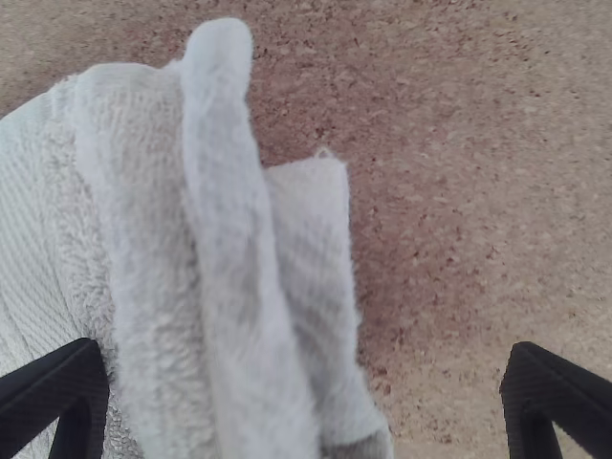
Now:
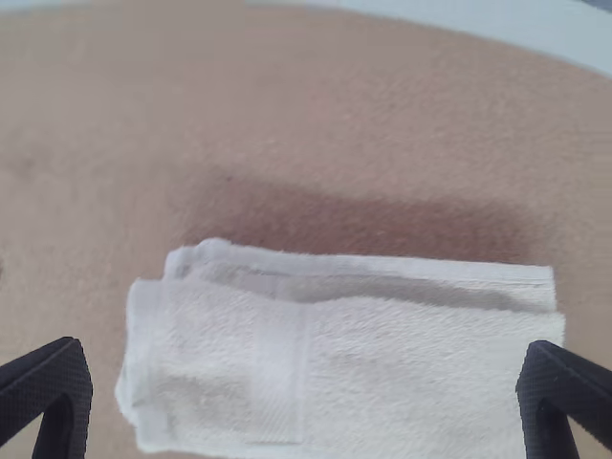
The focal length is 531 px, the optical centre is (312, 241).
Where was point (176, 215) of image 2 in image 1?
out of view
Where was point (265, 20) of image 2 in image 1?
out of view
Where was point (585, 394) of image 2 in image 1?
on the gripper
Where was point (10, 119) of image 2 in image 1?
out of view
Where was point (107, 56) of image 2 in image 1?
out of view
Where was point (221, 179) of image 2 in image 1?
out of view
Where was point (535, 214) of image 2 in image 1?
out of view
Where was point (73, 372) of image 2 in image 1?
on the gripper
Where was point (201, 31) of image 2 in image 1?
out of view
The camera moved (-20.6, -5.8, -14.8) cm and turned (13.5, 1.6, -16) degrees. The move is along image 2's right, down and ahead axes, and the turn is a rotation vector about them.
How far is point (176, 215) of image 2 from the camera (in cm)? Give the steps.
Match in image 1: out of view, so can't triangulate
Depth ≈ 28.7 cm
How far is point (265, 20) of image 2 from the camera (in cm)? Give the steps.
Match in image 1: out of view, so can't triangulate
Depth ≈ 28.5 cm
